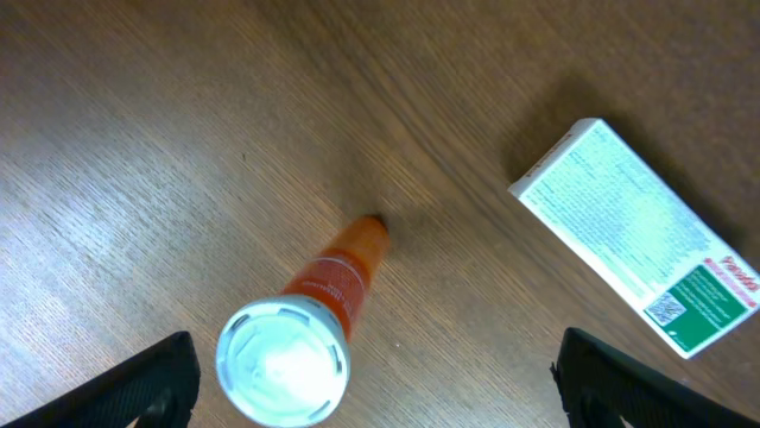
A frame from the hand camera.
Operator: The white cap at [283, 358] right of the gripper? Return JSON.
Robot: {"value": false}
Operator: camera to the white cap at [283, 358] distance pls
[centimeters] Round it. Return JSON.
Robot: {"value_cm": 9}
